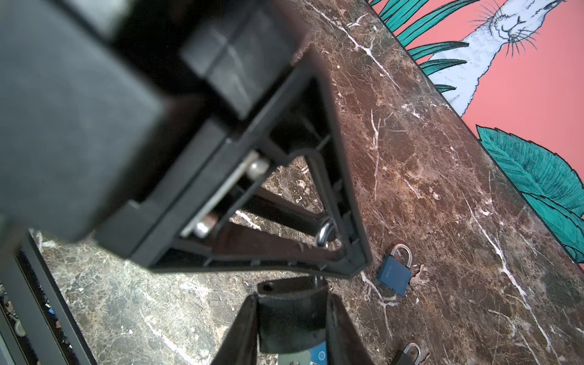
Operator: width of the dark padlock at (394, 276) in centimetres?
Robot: 4.8 centimetres
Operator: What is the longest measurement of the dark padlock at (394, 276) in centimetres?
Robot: 7.5 centimetres
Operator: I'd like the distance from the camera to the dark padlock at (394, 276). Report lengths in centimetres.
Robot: 31.3 centimetres
